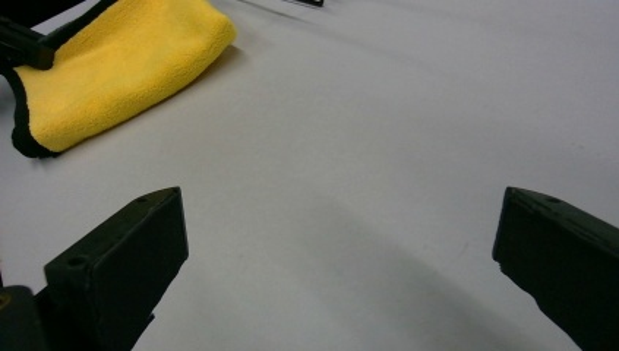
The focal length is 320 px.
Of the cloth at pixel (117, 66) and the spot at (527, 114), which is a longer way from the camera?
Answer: cloth at pixel (117, 66)
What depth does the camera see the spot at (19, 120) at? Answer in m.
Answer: 0.250
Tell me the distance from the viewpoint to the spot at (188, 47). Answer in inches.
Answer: 10.4
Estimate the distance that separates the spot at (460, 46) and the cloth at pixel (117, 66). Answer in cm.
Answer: 28.3
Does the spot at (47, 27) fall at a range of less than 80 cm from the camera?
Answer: Yes.
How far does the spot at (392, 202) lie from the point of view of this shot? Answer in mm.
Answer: 162
